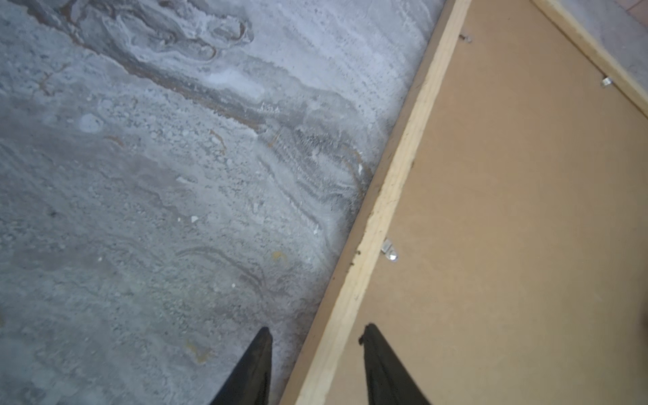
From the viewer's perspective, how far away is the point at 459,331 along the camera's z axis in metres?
0.16

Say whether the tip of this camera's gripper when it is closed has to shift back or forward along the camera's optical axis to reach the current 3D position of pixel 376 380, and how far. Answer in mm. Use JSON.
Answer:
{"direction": "back", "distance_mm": 19}

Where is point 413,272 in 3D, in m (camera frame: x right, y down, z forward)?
(0.065, 0.040, 0.154)

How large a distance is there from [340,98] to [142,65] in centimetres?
12.4

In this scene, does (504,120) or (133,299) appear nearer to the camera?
(133,299)

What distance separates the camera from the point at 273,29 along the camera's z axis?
0.526 ft

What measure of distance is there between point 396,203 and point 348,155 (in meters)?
0.05

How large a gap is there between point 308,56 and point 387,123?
0.245ft

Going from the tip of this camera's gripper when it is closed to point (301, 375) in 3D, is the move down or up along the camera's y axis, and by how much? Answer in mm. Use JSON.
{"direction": "down", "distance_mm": 31}

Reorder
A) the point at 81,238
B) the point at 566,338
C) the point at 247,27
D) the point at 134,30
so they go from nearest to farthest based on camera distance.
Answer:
the point at 81,238 → the point at 134,30 → the point at 247,27 → the point at 566,338

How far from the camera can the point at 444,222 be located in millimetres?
167

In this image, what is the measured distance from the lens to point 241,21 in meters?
0.15

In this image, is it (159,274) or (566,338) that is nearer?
(159,274)

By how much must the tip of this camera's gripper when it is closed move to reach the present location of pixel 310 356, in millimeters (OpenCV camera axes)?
(-3, 23, 27)

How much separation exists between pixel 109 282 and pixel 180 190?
0.05 m

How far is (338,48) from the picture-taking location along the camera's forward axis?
0.570 feet

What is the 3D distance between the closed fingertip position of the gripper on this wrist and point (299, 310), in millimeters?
46

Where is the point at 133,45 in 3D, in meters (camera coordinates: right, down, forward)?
(-0.108, -0.090, 0.133)

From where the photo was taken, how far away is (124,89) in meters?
0.13

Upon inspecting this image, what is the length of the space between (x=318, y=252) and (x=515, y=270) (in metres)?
0.16

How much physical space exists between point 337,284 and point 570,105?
0.30 metres

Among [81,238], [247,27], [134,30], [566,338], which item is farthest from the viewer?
[566,338]

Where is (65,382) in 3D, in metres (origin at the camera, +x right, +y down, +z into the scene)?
(-0.116, 0.075, 0.104)

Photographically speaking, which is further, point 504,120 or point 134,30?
point 504,120

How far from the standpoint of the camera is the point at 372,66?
18.0 centimetres

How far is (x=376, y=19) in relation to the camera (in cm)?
18.8

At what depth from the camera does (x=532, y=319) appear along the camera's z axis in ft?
0.58
